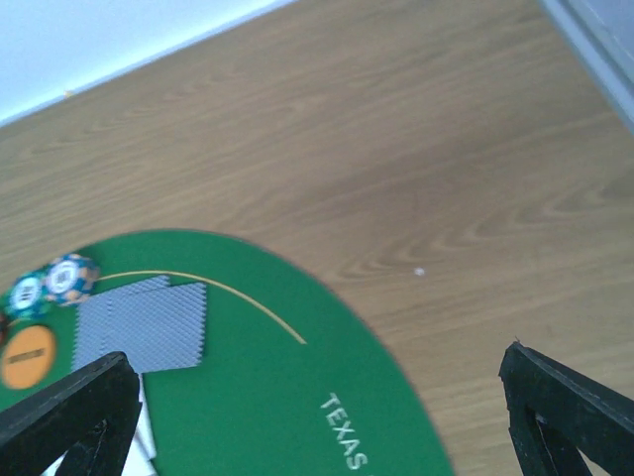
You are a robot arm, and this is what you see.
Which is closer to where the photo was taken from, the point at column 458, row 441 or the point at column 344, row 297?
the point at column 458, row 441
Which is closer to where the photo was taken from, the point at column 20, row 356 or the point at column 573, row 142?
the point at column 573, row 142
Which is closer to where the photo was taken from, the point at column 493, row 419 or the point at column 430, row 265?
the point at column 493, row 419
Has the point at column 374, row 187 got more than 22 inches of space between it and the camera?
no
